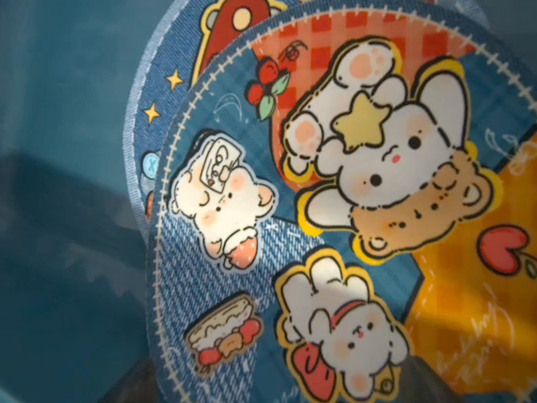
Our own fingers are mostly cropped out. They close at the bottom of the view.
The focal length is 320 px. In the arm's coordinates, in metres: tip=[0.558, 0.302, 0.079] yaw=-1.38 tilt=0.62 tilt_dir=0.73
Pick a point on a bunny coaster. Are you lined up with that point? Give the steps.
Bunny coaster: at (378, 217)
Spot straight below the gripper: (306, 339)
Error right in the image ~ 0.028 m
Error up in the image ~ 0.045 m
Image right, in the arm's axes = (cos(yaw), sin(yaw)) = (cos(-1.38), sin(-1.38)) = (0.190, -0.982)
Image up, in the arm's axes = (-sin(yaw), cos(yaw)) = (0.982, 0.190)
Move = error right * image right + error up * image up = 0.028 * (0.190, -0.982) + 0.045 * (0.982, 0.190) = (0.050, -0.019) m
Target = tip + move = (0.558, 0.302) + (0.050, -0.019) = (0.608, 0.283) m
Length of the move = sqrt(0.050**2 + (-0.019)**2) = 0.053 m
Lined up (within 0.02 m)? 0.053 >= 0.02, so no
